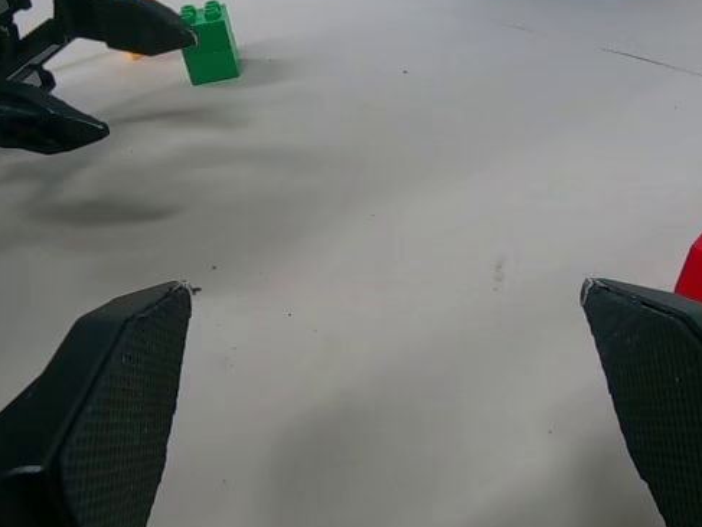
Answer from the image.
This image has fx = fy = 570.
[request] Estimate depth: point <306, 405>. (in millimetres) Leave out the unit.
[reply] 166
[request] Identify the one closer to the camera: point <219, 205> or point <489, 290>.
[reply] point <489, 290>
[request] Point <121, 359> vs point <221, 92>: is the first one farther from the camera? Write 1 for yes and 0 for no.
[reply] 0
